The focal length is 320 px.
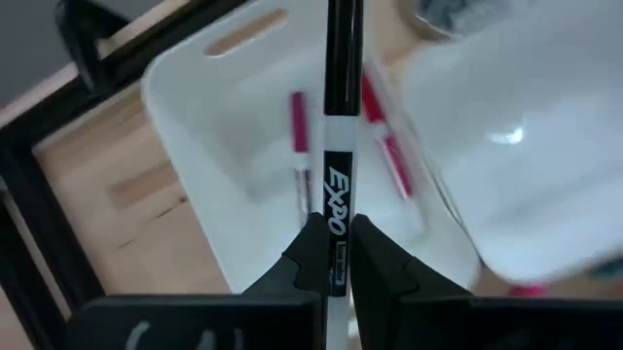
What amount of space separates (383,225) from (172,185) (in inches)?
7.25

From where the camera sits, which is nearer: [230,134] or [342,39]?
[342,39]

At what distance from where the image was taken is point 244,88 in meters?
0.259

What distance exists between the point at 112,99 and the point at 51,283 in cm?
18.3

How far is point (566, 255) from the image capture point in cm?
23.5

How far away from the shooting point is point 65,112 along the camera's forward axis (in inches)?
10.89

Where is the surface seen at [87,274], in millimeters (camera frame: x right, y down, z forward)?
(-212, 90, 292)

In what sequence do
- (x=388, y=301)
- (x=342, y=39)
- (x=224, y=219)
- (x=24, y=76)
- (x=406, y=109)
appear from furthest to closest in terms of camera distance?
(x=24, y=76) → (x=406, y=109) → (x=224, y=219) → (x=342, y=39) → (x=388, y=301)

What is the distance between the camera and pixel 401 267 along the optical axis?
6.9cm

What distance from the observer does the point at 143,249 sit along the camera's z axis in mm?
286

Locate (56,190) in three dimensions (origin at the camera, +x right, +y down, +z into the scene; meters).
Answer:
(-0.243, 0.011, 0.295)

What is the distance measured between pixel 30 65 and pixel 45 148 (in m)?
0.077

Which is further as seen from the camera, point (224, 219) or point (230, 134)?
point (230, 134)

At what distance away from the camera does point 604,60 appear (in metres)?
0.220

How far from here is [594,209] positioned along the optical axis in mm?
230

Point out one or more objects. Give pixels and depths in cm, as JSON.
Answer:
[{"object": "black-and-white marker", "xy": [337, 185], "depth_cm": 9.0}, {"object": "printed label", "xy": [337, 232], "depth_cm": 9.3}]

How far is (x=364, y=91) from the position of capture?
0.246 m

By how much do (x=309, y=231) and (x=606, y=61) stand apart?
0.263 m
